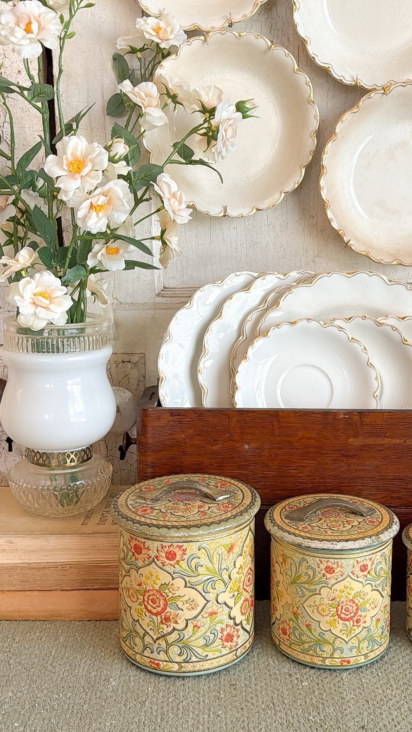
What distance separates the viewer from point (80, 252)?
985mm

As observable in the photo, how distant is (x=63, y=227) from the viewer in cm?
120

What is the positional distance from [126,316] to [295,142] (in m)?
0.39

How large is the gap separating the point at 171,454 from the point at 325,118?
59 cm

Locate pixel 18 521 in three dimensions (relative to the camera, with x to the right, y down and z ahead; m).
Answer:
(-0.26, 0.22, 1.04)

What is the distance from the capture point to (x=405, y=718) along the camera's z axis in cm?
77

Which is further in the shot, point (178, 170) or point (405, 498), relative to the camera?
point (178, 170)

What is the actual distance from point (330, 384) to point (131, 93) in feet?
1.57

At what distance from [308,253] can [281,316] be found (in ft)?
0.57

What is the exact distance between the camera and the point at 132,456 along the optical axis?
124 centimetres

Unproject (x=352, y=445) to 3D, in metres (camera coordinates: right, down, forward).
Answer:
(0.19, 0.10, 0.96)

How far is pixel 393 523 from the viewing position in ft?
2.82

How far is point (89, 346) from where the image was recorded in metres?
1.01

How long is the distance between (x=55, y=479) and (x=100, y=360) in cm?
18

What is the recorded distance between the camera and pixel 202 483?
92 centimetres

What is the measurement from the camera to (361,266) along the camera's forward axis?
1202mm

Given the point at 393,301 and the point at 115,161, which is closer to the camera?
the point at 115,161

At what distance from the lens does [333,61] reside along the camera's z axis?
44.0 inches

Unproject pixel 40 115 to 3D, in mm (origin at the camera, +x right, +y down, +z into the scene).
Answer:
(-264, -399, 1182)

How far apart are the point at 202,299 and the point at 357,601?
1.60 feet
